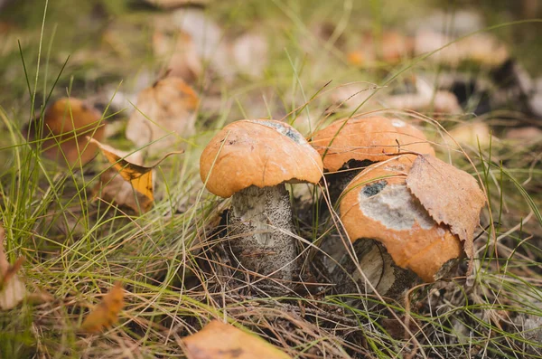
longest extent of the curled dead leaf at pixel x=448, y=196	7.0 cm
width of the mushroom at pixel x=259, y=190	7.0 cm
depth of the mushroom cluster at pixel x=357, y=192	33.4 cm
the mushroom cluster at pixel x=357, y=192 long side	17.9 cm
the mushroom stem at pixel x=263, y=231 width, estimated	4.2 cm
